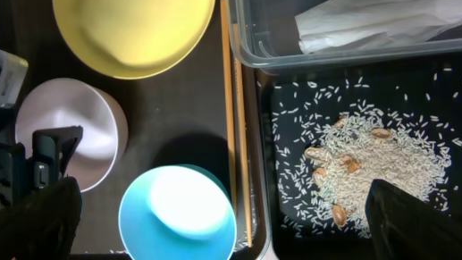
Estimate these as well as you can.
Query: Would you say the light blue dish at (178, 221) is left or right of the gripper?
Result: left
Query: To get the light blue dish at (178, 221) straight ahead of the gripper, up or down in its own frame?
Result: down
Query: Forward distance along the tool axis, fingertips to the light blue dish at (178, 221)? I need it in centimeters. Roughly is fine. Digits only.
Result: 17
